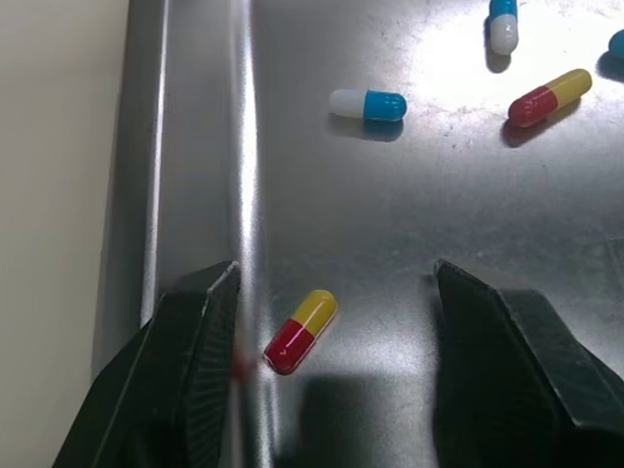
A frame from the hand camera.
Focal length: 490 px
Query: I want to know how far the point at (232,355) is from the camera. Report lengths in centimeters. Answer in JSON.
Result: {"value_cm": 10.3}
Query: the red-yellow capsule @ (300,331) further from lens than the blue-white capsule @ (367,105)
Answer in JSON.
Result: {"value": false}
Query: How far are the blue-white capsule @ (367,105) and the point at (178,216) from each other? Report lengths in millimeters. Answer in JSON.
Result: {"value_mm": 56}
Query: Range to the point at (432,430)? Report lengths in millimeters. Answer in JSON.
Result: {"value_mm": 95}
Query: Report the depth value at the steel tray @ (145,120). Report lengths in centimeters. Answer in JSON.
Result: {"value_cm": 10.7}
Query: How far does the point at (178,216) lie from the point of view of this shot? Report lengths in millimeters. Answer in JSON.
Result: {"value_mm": 101}
